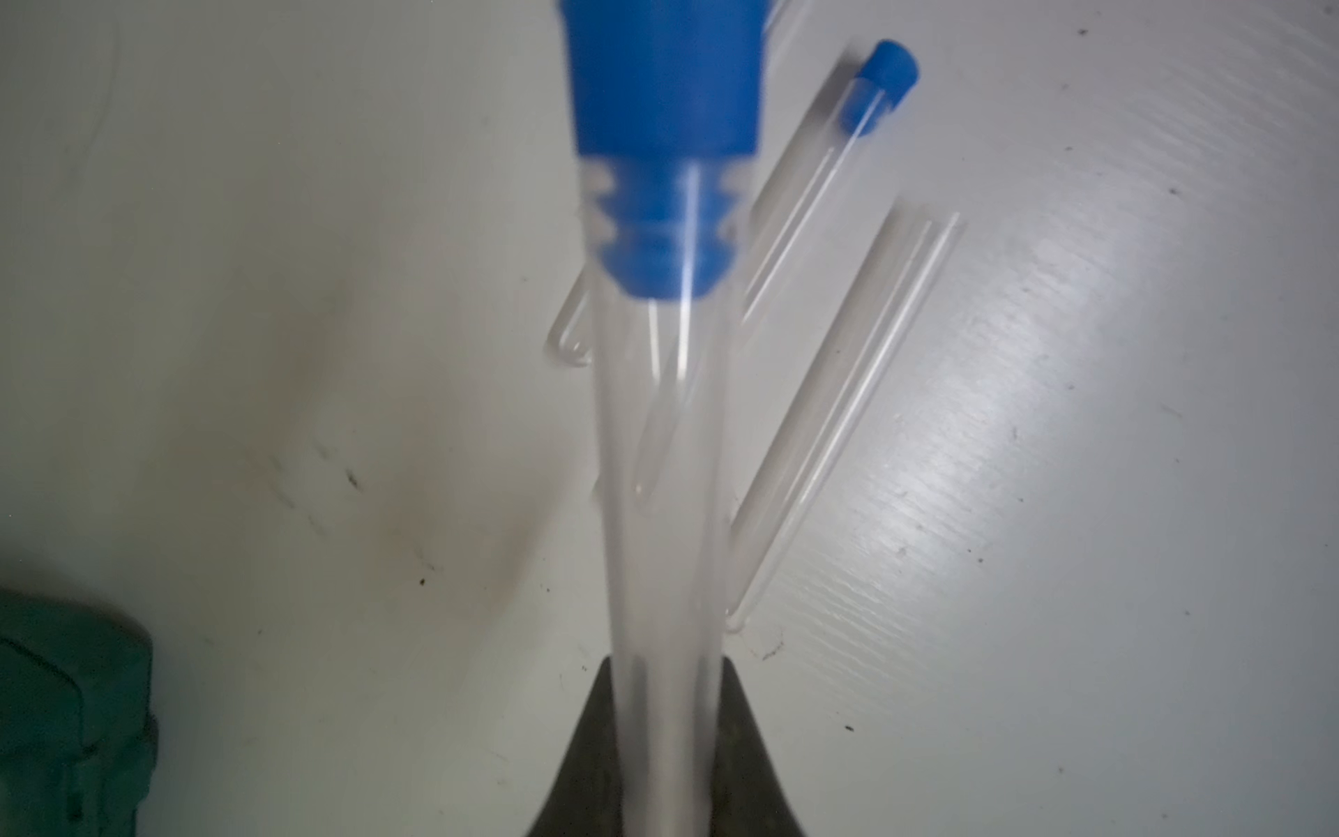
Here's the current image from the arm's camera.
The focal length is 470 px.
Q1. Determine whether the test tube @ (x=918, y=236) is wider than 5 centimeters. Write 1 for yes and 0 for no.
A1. 0

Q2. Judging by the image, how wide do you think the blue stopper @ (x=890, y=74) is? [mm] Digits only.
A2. 15

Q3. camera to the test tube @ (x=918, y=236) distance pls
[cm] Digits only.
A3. 15.3

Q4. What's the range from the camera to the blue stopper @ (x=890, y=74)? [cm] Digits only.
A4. 13.7

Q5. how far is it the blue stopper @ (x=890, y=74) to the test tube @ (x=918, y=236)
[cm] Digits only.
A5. 4.5

